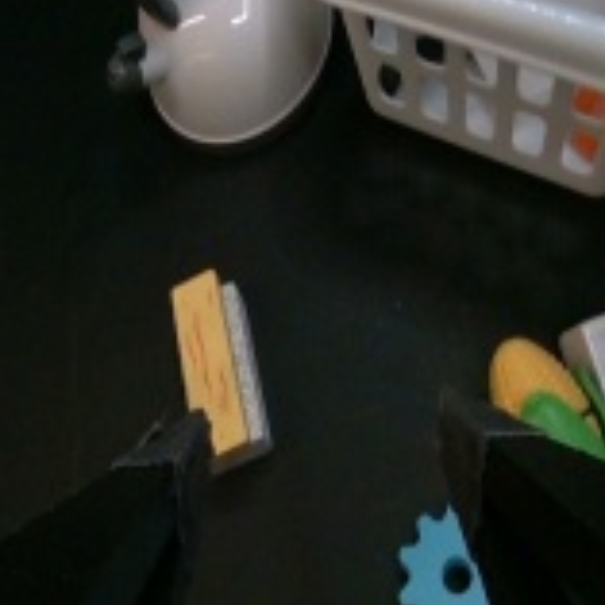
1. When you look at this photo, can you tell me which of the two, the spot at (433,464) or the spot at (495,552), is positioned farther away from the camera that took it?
the spot at (433,464)
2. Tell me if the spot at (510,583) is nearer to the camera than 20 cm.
yes
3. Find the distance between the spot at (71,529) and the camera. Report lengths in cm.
about 8.9 cm
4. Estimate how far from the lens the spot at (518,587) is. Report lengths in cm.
about 11.3 cm
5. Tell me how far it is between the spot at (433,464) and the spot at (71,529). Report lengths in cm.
about 27.5 cm
